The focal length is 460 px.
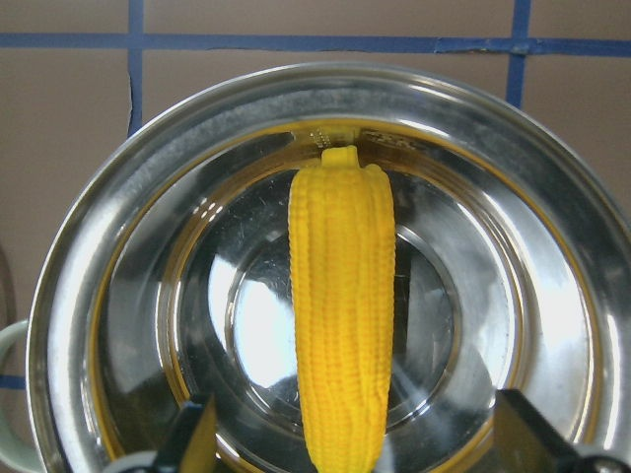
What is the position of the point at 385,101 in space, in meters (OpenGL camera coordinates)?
(0.024, 0.049, -0.164)

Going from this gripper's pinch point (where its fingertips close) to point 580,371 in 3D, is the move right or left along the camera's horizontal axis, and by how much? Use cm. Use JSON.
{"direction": "right", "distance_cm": 9.4}

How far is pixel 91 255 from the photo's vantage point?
172mm

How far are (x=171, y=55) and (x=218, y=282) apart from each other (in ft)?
0.496

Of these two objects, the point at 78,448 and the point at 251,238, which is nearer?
the point at 78,448

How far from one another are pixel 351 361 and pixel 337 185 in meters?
0.079

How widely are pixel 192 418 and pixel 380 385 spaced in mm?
108

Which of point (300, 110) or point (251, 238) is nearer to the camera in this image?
point (300, 110)

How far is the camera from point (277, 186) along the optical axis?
253 mm

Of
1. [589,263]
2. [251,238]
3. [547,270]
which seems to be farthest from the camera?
[251,238]

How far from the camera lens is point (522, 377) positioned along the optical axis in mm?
227

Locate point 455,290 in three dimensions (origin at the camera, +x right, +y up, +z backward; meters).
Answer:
(0.076, -0.029, -0.252)

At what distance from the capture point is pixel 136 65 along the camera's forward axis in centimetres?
29.7

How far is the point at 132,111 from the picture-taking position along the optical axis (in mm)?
301

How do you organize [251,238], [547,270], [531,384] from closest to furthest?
[547,270]
[531,384]
[251,238]

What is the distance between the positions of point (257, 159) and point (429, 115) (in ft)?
0.284

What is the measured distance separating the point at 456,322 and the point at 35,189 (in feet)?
0.941

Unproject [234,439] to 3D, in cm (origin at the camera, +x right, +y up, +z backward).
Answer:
(-4.8, -11.6, -26.4)

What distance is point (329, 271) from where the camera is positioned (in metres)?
0.202

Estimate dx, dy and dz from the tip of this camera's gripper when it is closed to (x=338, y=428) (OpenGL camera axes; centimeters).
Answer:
(-0.2, -3.0, -5.2)

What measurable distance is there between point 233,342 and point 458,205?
149 mm

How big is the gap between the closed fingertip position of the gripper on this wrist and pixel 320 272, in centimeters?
6.1

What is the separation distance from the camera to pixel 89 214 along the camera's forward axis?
16.9 centimetres

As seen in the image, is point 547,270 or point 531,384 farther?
point 531,384

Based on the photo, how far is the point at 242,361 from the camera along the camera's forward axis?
0.892ft

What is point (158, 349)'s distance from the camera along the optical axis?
24.1 centimetres

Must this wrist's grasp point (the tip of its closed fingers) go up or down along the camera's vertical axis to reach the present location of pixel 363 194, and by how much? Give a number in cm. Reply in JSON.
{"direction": "up", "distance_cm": 7.7}
